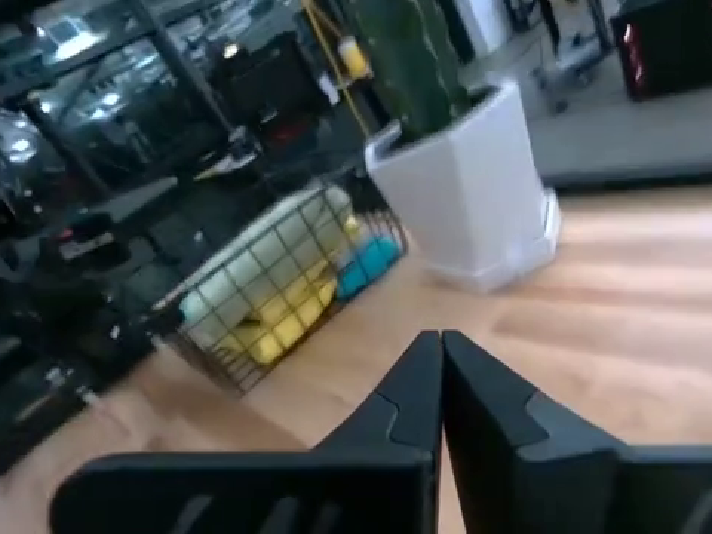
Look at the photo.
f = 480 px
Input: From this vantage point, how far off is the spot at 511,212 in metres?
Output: 0.370
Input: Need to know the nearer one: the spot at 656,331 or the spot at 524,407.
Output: spot at 524,407
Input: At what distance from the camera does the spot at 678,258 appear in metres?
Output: 0.314
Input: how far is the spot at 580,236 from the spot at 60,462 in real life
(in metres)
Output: 0.604
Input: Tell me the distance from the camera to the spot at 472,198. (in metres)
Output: 0.356
